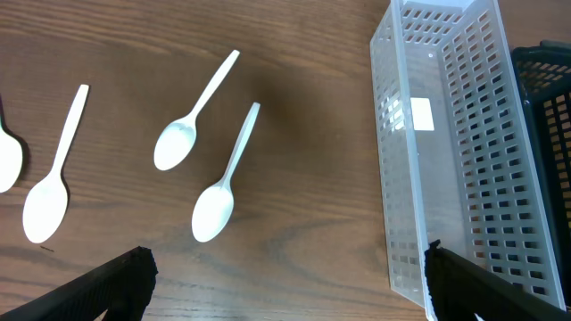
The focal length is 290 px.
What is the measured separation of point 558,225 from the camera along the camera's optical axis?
347 mm

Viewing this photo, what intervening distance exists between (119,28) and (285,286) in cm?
35.3

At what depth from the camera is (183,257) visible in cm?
29.2

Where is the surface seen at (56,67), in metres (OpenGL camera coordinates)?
(-0.258, 0.105, -0.320)

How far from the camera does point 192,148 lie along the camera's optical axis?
1.049 ft

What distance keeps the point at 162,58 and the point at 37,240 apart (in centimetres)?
22.8

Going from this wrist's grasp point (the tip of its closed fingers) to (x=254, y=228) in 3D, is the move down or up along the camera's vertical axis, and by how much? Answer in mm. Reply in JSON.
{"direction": "down", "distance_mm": 39}

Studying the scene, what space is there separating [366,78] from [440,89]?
0.340 feet

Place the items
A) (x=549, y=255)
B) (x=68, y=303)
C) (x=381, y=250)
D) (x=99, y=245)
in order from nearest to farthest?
1. (x=68, y=303)
2. (x=549, y=255)
3. (x=99, y=245)
4. (x=381, y=250)

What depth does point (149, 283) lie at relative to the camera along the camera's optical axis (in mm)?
93

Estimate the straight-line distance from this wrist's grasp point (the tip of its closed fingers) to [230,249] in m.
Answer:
0.221

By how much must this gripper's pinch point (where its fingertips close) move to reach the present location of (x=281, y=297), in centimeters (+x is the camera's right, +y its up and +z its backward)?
(-0.6, -10.6, -20.1)

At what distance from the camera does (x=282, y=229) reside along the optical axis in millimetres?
313

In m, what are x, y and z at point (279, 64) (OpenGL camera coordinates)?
(-0.011, 0.120, -0.362)

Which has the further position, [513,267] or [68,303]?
[513,267]

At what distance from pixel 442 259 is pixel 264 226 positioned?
239 mm

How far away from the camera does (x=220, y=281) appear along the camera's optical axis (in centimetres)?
29.2

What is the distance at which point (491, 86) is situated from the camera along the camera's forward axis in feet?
1.021

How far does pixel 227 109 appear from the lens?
337mm

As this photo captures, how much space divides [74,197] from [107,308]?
275 millimetres

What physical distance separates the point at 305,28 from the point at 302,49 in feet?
0.109

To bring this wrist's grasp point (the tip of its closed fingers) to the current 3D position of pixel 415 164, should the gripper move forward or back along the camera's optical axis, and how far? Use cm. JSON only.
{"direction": "forward", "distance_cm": 16.6}

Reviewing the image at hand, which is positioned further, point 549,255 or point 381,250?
point 381,250

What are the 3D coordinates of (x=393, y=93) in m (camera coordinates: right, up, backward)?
(0.111, 0.071, -0.304)

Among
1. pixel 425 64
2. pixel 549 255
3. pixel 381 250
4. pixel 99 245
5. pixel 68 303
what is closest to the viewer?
pixel 68 303

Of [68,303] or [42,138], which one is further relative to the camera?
[42,138]

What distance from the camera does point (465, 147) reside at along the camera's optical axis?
34.6 cm
